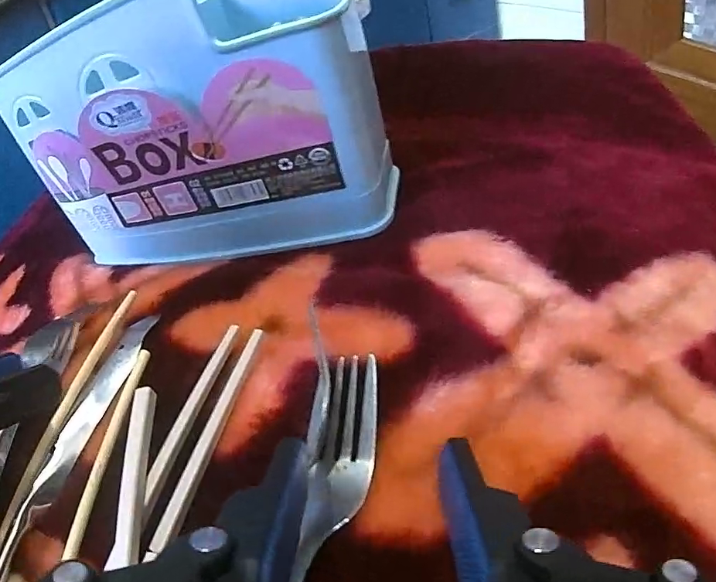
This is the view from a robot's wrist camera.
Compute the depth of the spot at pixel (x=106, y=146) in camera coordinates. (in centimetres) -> approx. 19.2cm
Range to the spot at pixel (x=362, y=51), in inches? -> approx. 7.5in
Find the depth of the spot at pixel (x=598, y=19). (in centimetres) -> approx. 111.6cm
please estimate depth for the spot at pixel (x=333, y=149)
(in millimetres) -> approx. 193mm
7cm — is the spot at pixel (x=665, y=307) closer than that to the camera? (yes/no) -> no
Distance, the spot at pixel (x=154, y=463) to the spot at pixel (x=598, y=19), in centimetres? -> approx. 152.6cm
